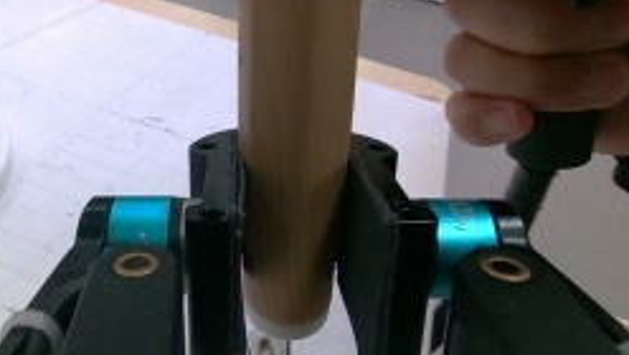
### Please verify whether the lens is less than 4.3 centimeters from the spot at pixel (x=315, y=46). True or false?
False.

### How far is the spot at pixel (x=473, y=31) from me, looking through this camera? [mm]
From the viewpoint of this photo, the spot at pixel (x=473, y=31) is 164 millimeters away.

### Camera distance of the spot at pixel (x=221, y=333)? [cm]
The camera is separated from the spot at pixel (x=221, y=333) by 8 centimeters.

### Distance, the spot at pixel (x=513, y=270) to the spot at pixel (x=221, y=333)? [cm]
The distance from the spot at pixel (x=513, y=270) to the spot at pixel (x=221, y=333) is 4 centimeters.

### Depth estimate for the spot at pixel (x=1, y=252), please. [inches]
Seen from the camera, the spot at pixel (x=1, y=252) lies at a depth of 10 inches.

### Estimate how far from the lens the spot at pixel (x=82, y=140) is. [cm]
The spot at pixel (x=82, y=140) lies at roughly 35 centimeters from the camera.

